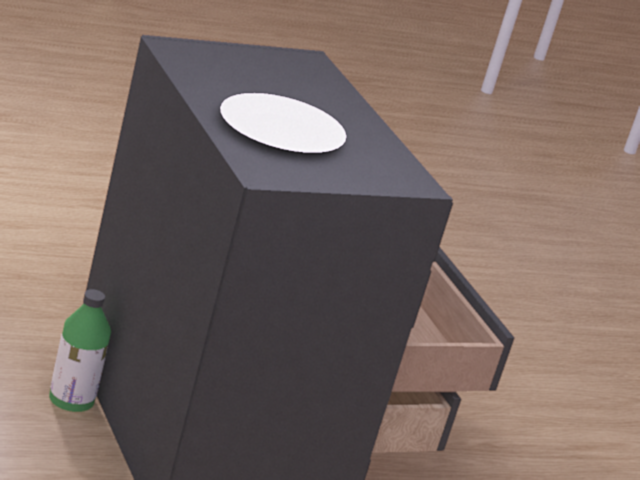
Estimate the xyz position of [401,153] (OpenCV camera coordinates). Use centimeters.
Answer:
(11.0, -11.7, 230.8)

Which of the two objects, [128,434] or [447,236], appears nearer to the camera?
[128,434]

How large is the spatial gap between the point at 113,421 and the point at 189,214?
409 mm

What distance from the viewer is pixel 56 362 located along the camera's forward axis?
2.512 metres

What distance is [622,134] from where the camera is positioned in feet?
13.565

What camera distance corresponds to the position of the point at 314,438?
7.678 feet

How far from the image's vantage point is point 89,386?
98.83 inches

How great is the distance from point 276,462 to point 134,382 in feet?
0.801

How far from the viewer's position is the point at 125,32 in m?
3.909

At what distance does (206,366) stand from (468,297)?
472 mm

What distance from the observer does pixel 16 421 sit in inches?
97.06

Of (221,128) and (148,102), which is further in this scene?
(148,102)

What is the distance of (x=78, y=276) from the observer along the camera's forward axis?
9.438ft

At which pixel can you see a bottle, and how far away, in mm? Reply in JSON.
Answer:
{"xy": [81, 355], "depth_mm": 2477}

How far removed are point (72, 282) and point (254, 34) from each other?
4.590 feet

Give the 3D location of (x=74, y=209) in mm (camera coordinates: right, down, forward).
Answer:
(-444, -55, 3085)

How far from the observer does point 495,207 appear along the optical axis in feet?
11.685

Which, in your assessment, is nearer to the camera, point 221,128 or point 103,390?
point 221,128
